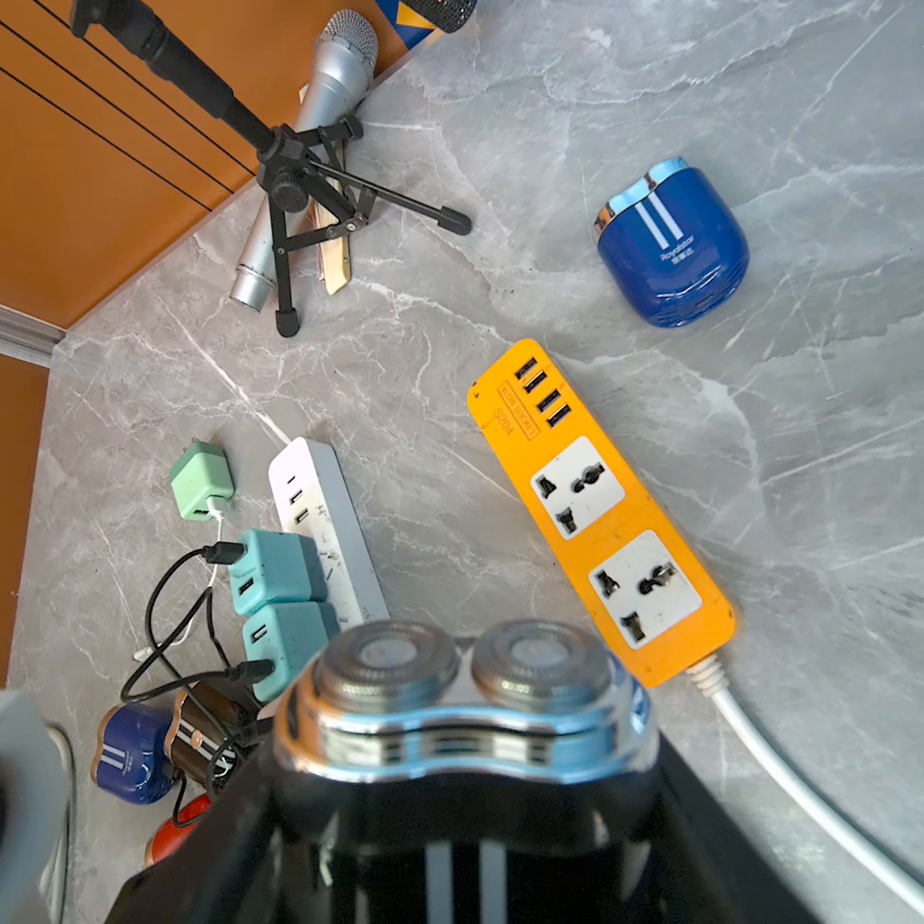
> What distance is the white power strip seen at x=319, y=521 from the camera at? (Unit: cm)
roughly 32.3 centimetres
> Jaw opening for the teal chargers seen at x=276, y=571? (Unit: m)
roughly 0.049 metres
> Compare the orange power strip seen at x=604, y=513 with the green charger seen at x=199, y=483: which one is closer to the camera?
the orange power strip
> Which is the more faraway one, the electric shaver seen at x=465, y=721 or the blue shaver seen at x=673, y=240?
the blue shaver
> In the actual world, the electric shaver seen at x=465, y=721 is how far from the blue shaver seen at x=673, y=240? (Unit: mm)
roughly 231 millimetres
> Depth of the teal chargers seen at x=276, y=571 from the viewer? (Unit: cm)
roughly 28.2 centimetres
